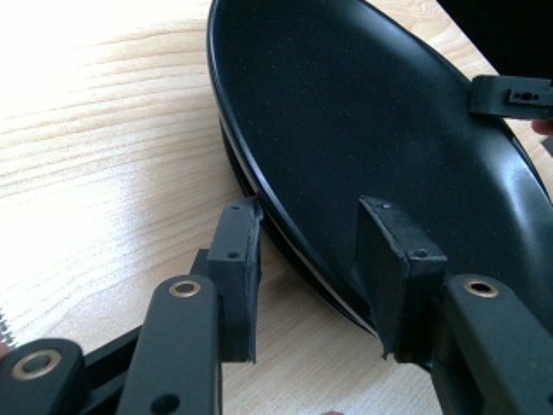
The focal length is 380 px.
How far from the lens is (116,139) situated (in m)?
0.16

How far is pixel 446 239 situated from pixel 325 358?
0.09 metres

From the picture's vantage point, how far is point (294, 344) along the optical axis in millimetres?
154

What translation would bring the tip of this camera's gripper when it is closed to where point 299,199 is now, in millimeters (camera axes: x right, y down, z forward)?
(0, -11, 36)

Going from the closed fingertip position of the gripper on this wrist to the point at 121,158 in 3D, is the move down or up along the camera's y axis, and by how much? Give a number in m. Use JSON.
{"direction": "up", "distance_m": 0.028}

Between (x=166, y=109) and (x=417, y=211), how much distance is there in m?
0.14

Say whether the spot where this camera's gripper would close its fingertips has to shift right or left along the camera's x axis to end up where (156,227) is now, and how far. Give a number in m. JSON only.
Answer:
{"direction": "left", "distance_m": 0.058}

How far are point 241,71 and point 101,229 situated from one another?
0.09m

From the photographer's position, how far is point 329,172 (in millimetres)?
177

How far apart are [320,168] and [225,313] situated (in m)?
0.11

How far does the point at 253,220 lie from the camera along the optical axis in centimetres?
9.4

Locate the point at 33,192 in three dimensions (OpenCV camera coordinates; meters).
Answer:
(-0.088, -0.005, 0.135)

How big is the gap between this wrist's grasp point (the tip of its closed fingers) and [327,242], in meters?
0.03

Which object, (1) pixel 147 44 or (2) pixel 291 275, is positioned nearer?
(2) pixel 291 275

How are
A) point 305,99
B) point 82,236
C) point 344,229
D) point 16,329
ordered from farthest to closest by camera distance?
point 305,99, point 344,229, point 82,236, point 16,329

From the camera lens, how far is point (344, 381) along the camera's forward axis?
6.15 inches

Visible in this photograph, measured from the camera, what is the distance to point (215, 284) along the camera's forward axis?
7.5 cm

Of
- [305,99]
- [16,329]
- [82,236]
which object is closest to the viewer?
[16,329]

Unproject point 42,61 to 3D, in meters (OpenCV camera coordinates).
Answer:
(-0.102, -0.063, 0.162)

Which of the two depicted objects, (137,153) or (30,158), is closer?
(30,158)

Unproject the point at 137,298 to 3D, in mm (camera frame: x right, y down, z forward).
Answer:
(-50, 33, 135)

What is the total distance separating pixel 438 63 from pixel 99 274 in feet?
0.75

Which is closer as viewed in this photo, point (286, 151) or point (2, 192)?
point (2, 192)

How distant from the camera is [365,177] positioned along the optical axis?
19.1cm

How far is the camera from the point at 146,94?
179mm

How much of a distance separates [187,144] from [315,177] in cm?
6.2

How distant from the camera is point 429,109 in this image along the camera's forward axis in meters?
0.23
